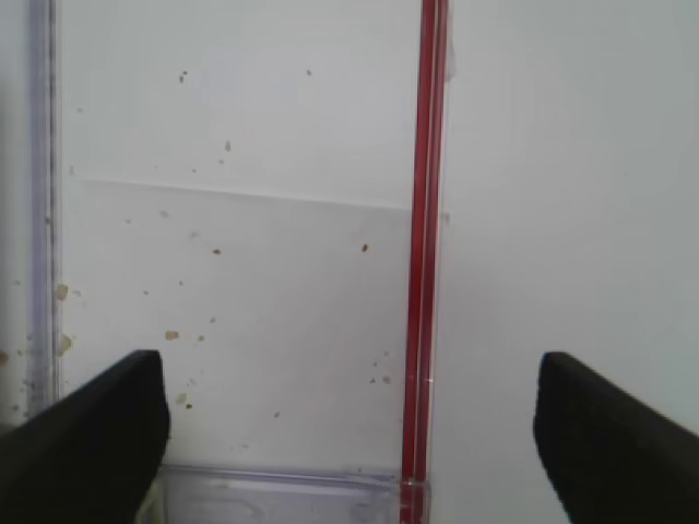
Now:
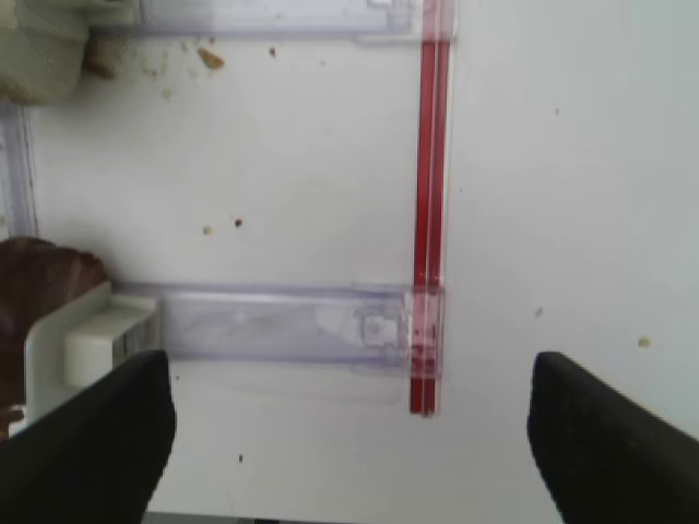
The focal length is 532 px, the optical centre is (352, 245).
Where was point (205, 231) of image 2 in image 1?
out of view
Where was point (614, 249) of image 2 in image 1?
out of view
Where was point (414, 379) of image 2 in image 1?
out of view
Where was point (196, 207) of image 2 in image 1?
out of view
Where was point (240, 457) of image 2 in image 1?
out of view
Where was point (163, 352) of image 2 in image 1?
on the gripper
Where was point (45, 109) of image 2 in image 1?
out of view
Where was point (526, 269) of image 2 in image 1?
out of view
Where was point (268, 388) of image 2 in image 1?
out of view
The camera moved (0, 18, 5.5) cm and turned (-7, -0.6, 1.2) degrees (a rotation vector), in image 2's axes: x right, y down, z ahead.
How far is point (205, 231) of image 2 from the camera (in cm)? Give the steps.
In image 1: out of view, so can't triangulate
Depth by eye ≈ 21.5 cm
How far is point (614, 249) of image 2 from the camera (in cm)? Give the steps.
In image 1: out of view, so can't triangulate
Depth by eye ≈ 20.4 cm
